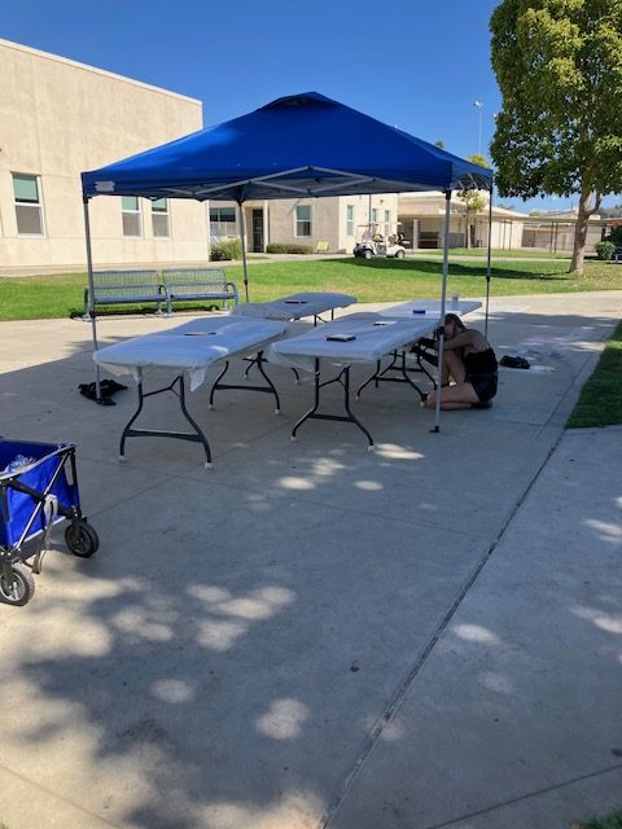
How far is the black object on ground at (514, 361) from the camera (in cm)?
864.8
